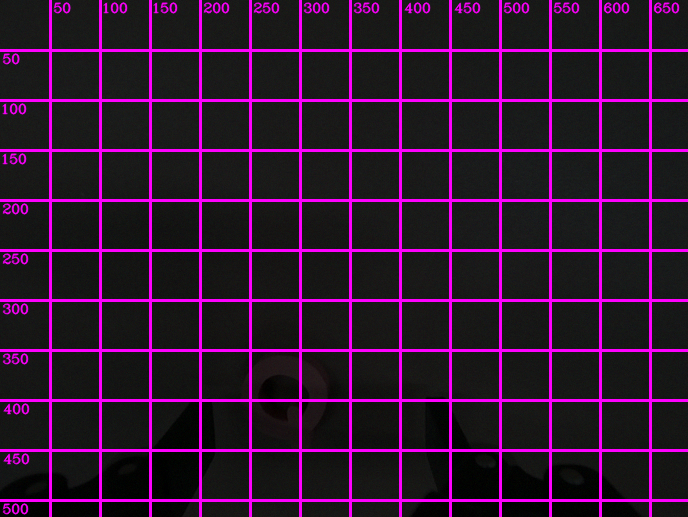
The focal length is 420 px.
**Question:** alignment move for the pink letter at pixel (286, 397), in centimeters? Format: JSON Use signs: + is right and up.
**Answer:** {"right_cm": -1.3, "up_cm": 0.6}

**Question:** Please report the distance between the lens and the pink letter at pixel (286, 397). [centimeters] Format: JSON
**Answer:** {"result_cm": 16.2}

